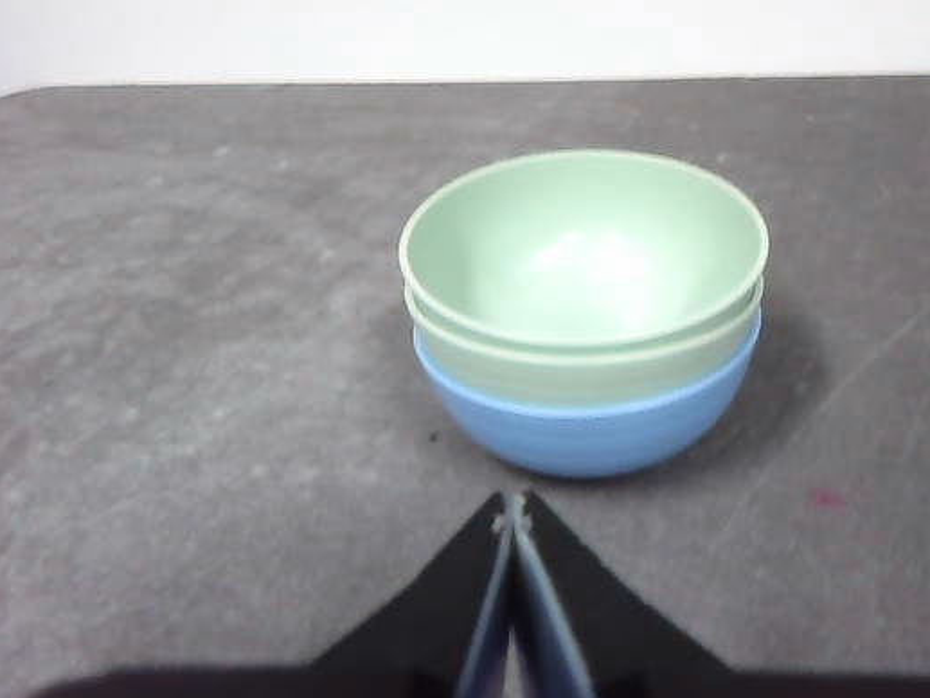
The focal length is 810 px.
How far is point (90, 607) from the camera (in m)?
0.290
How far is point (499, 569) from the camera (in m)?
0.106
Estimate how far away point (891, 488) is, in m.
0.299
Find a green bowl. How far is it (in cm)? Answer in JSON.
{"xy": [554, 250], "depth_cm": 35.8}
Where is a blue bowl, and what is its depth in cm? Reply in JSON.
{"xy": [626, 438], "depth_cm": 27.4}
